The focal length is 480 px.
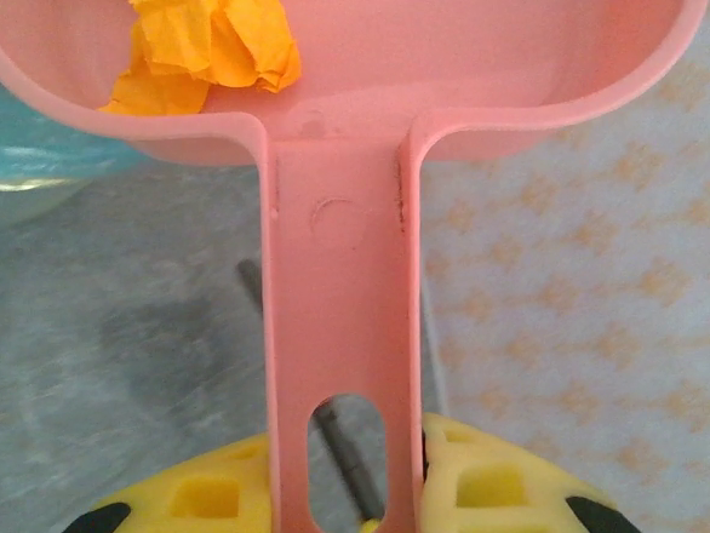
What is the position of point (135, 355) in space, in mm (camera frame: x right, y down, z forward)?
(-190, 77, 405)

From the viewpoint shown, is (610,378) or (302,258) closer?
(302,258)

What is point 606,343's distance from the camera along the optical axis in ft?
1.993

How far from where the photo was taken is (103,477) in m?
0.372

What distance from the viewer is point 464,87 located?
0.112m

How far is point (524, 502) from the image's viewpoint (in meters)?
0.066

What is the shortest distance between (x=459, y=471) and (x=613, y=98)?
6.3cm

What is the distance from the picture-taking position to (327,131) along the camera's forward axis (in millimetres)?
112

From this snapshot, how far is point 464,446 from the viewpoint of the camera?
0.078 meters

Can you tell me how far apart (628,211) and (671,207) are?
4.5 cm

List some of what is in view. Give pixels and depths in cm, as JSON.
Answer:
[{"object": "pink plastic dustpan", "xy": [333, 279], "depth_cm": 7.9}]

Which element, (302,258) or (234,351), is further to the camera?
(234,351)

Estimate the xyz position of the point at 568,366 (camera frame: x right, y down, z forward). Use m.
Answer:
(0.285, 0.134, 0.642)

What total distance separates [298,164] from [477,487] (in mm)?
58

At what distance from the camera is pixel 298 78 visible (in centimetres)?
11.2

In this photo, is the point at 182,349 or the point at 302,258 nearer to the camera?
the point at 302,258

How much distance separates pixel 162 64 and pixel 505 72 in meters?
0.078

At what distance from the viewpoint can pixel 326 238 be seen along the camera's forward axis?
3.09 inches
